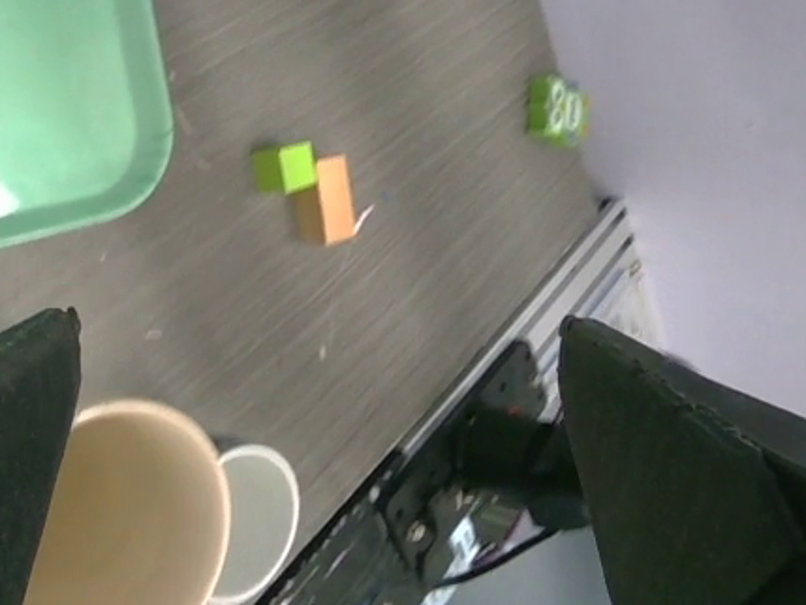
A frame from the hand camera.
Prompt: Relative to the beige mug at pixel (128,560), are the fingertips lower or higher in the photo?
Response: Higher.

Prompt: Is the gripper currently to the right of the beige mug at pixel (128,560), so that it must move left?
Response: Yes.

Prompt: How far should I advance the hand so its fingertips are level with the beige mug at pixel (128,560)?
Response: 16 millimetres.

